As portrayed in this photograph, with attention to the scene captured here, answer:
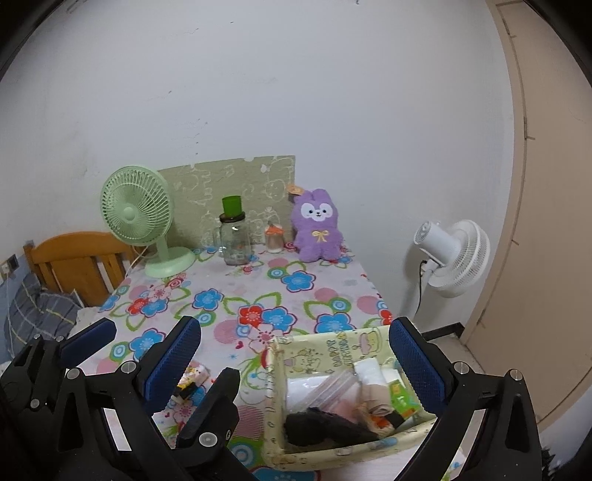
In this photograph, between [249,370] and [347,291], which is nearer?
[249,370]

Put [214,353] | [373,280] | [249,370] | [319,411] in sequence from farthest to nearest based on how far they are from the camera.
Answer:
[373,280]
[214,353]
[249,370]
[319,411]

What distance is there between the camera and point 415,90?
0.55m

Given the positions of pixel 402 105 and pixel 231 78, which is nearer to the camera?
pixel 231 78

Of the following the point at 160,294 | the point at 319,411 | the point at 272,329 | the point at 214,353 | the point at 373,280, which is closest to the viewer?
the point at 319,411

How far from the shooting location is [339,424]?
18.1 centimetres

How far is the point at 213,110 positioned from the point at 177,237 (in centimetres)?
43.5

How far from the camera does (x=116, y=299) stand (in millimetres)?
464

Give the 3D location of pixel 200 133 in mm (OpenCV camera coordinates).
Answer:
(-281, -363, 575)

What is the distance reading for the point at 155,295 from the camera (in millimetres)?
492

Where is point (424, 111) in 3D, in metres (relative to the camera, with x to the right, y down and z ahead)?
(0.455, -0.496, 0.582)

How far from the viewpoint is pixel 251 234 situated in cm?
73.8

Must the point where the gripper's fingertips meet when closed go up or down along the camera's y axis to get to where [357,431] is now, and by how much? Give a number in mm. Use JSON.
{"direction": "down", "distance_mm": 148}

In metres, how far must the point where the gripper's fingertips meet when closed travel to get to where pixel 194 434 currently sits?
0.09

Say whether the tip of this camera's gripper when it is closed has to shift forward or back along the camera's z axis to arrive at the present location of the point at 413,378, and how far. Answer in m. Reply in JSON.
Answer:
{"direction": "back", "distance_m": 0.052}

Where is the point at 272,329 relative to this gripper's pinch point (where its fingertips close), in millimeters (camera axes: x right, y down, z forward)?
(-42, 104, 276)

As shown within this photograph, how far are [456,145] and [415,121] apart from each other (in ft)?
0.72

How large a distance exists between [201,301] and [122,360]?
230 millimetres

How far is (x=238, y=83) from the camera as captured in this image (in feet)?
1.70

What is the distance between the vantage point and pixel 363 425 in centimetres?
19.9

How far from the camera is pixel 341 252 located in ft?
2.22

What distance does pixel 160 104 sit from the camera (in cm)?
50.6

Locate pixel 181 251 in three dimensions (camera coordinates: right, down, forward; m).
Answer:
(-0.359, -0.008, 0.662)

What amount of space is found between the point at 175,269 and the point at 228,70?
611 mm

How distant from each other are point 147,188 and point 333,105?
22.07 inches

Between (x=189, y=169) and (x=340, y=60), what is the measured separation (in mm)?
584
